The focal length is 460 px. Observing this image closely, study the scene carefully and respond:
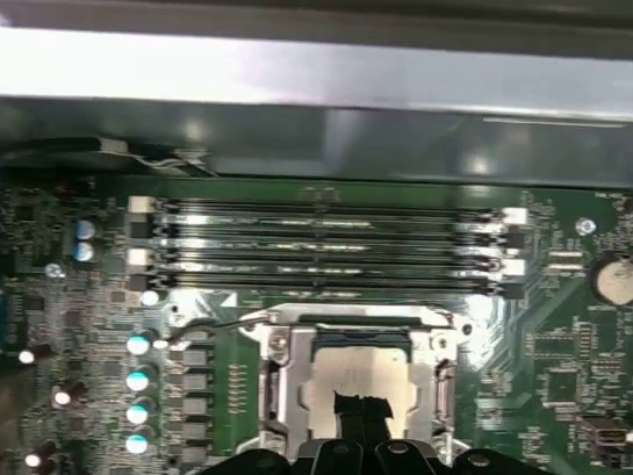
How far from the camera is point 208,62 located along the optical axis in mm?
48

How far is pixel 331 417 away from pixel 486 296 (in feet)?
0.28

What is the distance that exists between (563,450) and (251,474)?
0.17 m

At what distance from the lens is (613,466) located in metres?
0.20

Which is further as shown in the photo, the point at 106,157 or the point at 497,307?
the point at 497,307

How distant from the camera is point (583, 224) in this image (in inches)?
7.93

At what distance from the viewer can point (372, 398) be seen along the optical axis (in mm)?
157

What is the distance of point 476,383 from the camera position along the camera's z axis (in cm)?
20.2

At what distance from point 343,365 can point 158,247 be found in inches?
3.54

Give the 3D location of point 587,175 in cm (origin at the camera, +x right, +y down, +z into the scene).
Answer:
(10.0, -2.3, 16.5)

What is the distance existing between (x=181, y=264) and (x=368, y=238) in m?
0.08

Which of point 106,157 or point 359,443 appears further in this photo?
point 106,157

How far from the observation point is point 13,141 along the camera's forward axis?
0.14m

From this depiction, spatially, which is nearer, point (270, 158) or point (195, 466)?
point (270, 158)

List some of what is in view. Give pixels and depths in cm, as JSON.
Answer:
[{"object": "coin battery", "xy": [616, 280], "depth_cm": 19.6}, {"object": "cpu", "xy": [358, 375], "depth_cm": 19.3}, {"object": "open metal-framed socket", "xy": [274, 380], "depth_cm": 19.6}]

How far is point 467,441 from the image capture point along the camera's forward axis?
203mm

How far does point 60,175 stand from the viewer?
0.645 feet

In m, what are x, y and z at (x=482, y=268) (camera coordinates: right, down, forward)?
(0.072, 0.014, 0.196)
